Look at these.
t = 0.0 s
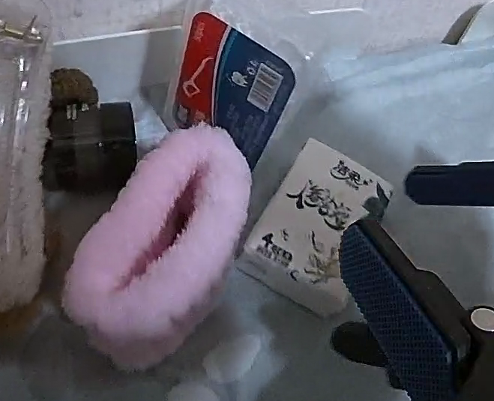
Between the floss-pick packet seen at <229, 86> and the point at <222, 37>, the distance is 19 mm.
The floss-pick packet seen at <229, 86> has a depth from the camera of 177 mm.
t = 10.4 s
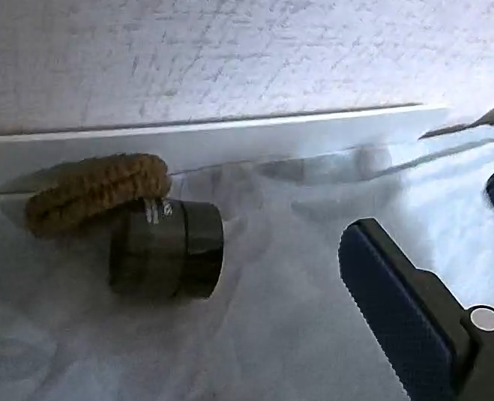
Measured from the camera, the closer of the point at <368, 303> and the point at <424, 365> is the point at <424, 365>.
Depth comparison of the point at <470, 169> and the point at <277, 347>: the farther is the point at <470, 169>.
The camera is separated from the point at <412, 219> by 213 mm.
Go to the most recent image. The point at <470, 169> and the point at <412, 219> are 64 mm apart.
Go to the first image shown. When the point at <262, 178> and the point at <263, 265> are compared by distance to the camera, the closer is the point at <263, 265>.
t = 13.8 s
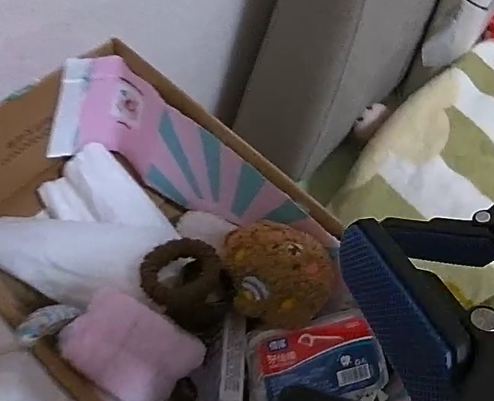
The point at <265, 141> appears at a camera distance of 529 mm.
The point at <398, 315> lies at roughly 88 mm from the camera.
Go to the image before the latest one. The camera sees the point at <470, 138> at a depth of 258 mm.
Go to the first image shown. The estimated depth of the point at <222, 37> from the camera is 168 mm.
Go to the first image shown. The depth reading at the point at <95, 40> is 186 mm.
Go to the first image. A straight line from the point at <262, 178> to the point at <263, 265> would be 48 mm long.
